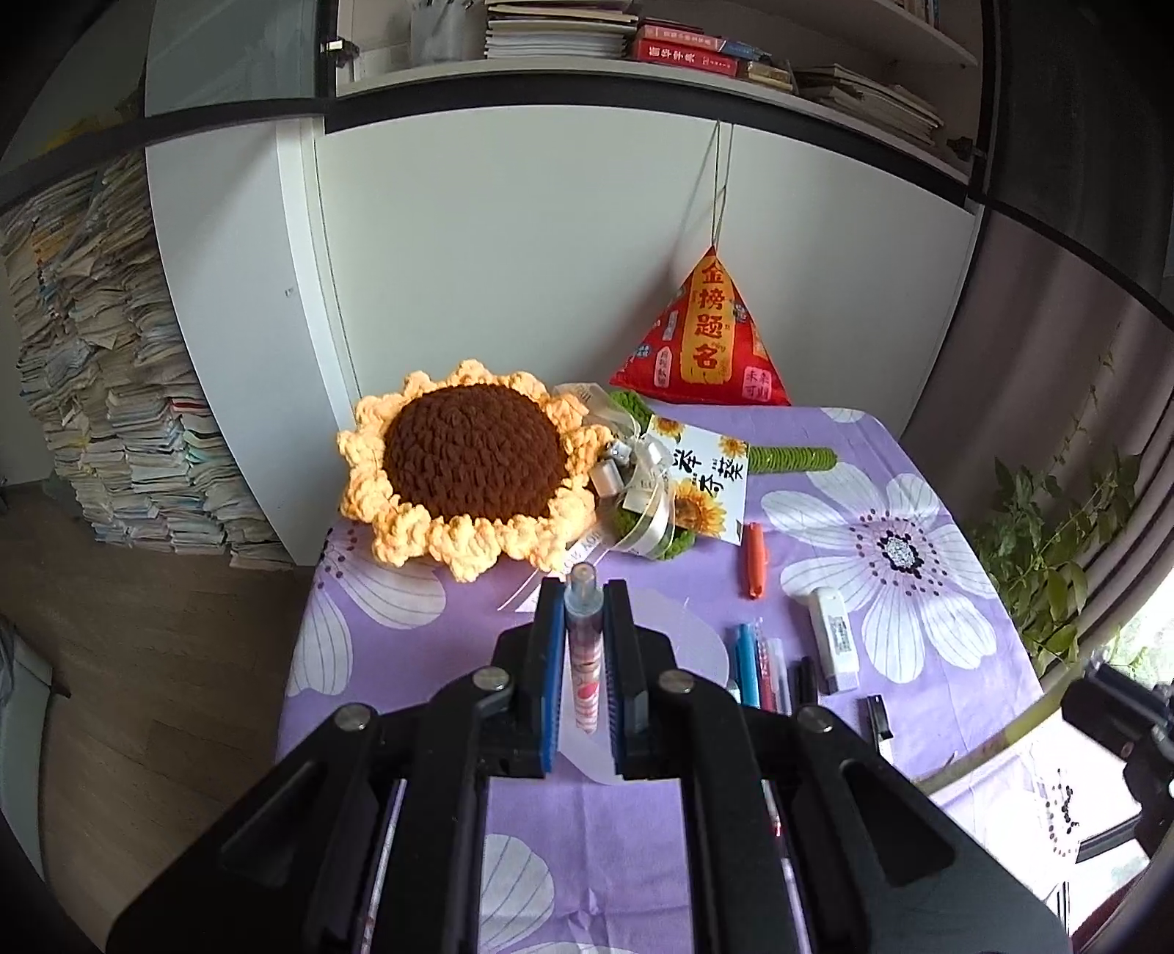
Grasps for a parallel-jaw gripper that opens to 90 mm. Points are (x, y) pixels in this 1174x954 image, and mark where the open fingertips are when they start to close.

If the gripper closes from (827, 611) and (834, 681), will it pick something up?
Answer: No

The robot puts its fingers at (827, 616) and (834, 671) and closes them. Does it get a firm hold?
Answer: No

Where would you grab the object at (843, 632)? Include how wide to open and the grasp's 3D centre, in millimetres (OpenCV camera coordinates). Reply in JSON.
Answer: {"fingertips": [[802, 644], [857, 637]], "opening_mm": 48, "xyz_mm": [167, 112, 265]}

